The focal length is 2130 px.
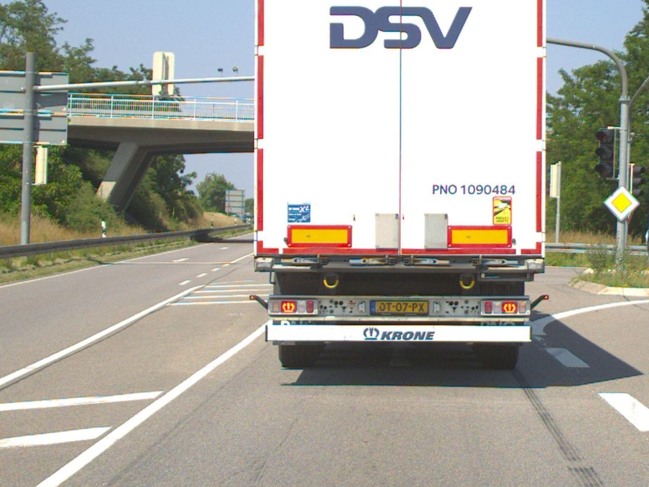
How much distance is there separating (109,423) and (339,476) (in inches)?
138

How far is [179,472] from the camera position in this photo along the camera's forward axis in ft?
41.1

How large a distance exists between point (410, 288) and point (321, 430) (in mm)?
5500

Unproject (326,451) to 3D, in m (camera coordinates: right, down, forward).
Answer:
(0.01, 1.34, 13.78)

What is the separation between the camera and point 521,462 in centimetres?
1336

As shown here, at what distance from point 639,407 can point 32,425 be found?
5.02 m

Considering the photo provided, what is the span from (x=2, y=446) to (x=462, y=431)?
329 cm

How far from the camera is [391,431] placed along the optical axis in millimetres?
15074

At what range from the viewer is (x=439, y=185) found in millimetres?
18759

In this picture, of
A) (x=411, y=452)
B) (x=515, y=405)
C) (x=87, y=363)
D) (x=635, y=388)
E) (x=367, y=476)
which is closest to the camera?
(x=367, y=476)

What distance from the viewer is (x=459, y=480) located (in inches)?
478

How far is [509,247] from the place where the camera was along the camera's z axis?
18.4m

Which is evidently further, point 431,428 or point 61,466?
point 431,428

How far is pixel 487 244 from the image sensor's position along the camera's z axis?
1844cm

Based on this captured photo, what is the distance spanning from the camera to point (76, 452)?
13.5 m

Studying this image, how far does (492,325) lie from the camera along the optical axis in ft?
68.6

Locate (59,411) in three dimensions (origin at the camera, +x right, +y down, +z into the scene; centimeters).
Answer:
(-202, 128, 1641)

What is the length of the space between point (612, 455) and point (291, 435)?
2.35 metres

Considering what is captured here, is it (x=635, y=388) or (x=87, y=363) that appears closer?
(x=635, y=388)

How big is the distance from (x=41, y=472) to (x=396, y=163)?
275 inches

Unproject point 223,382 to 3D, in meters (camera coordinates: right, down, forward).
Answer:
(-0.91, 1.25, 19.28)

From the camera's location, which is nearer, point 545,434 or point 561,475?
point 561,475

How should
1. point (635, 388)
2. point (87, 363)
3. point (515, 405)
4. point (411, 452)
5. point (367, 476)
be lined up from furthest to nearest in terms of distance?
point (87, 363)
point (635, 388)
point (515, 405)
point (411, 452)
point (367, 476)
